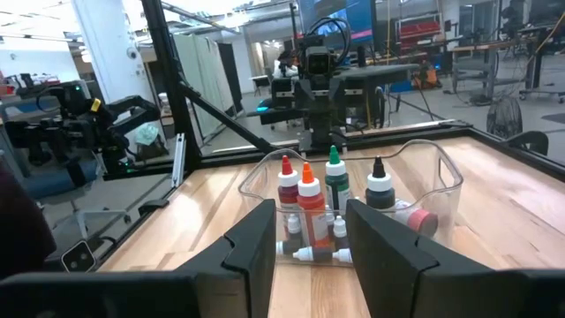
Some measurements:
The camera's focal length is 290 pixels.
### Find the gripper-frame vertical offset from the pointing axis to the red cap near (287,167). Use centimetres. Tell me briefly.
It's 9.0 cm down.

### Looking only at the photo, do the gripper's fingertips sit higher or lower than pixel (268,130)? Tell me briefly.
In the photo, the gripper's fingertips appear lower than pixel (268,130).

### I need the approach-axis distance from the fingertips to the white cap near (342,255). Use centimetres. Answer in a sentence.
The remaining forward travel before the fingers are even with the white cap near (342,255) is 19.3 cm.

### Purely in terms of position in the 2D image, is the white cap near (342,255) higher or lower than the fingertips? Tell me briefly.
In the 2D image, the white cap near (342,255) appears lower than the fingertips.

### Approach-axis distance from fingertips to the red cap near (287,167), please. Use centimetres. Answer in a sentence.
For the fingertips to be even with the red cap near (287,167), the arm must advance 26.6 cm.

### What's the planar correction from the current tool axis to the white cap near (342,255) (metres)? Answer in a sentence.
Move the gripper 0.062 m to the right and 0.178 m down.

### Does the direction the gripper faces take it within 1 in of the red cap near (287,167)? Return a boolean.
false

